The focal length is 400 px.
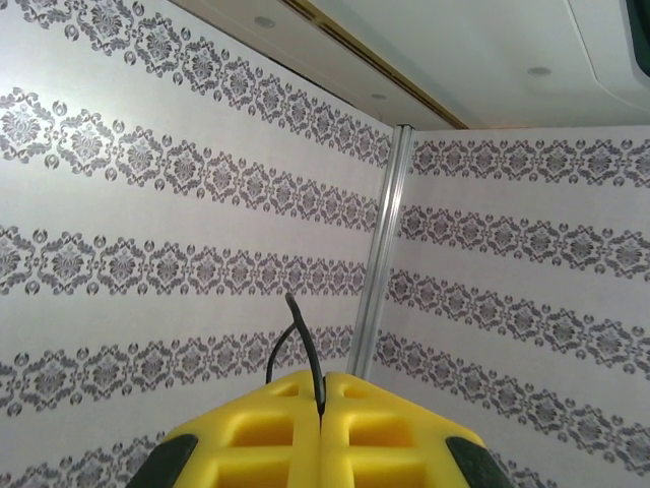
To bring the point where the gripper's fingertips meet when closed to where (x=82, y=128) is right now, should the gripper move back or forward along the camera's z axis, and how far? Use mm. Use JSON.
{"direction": "forward", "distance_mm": 335}

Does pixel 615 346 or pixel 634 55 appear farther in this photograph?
pixel 634 55

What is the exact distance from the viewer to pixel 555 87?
274.3cm

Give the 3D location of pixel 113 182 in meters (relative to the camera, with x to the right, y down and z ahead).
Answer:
(-0.238, -0.075, 0.461)

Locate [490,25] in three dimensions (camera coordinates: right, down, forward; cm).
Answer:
(97.0, -124.9, 223.2)

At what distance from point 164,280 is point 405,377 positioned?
51.7 cm

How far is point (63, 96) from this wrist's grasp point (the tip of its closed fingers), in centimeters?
45.5

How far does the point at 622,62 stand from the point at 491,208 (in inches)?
93.95

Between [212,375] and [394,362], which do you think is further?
[394,362]

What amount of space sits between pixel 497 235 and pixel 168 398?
0.595m

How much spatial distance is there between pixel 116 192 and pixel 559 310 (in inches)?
26.09

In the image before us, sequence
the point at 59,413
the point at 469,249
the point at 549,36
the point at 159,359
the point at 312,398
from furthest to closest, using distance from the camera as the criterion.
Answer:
the point at 549,36 > the point at 469,249 > the point at 159,359 > the point at 59,413 > the point at 312,398

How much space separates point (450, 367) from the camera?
0.744m

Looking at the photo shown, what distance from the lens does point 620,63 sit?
7.584 feet

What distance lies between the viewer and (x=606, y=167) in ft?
1.973

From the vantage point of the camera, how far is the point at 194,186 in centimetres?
53.7

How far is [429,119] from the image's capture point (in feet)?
12.164

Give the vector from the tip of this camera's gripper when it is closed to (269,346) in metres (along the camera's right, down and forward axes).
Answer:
(-0.084, 0.136, 0.594)

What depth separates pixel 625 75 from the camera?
243.0 cm

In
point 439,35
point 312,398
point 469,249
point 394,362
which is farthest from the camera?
point 439,35

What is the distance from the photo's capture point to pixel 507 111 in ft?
10.810

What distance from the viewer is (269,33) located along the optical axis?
2.804m

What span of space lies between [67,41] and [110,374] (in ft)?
1.250

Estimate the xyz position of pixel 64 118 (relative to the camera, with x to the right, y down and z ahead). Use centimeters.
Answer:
(-26.6, -13.5, 41.5)

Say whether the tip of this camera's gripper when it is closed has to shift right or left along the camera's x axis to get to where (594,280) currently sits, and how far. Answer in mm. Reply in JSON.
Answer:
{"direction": "right", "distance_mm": 420}

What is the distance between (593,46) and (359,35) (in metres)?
1.364

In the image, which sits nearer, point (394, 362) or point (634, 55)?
point (394, 362)
